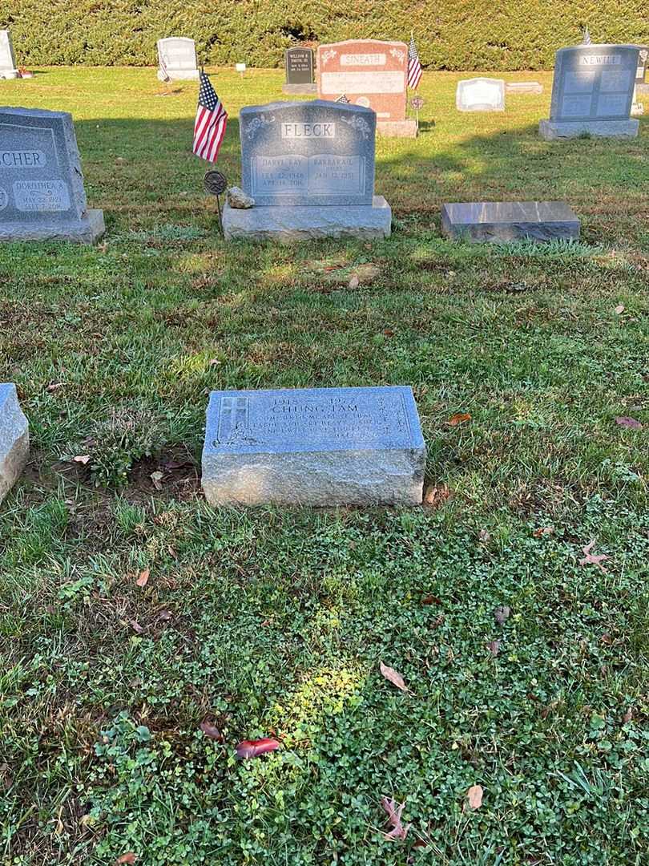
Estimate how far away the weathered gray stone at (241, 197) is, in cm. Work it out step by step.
Endpoints: (226, 200), (254, 200)
Real span ≈ 28.2 cm
Span in pixels = 254 − 226 = 28 px
Focal length ≈ 690 px
Distance = focal length × real span / span in pixels = 690 × 28.2 / 28 = 694.9 cm
